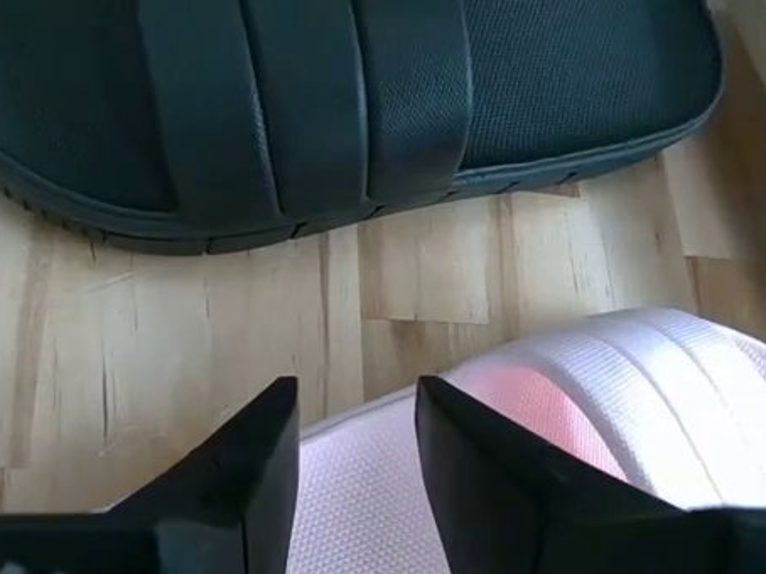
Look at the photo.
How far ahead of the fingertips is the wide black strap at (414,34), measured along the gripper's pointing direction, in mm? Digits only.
50
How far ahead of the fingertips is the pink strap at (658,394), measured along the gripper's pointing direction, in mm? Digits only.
21
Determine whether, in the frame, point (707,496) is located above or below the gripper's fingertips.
below
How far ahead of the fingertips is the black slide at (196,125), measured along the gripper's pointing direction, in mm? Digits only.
35
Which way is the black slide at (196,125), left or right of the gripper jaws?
left
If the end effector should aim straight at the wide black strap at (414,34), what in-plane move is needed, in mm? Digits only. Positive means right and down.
13, -71
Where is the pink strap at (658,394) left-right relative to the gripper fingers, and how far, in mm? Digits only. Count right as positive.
73
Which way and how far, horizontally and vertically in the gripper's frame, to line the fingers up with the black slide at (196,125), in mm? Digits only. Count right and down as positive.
-37, -50
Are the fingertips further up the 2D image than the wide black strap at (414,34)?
no
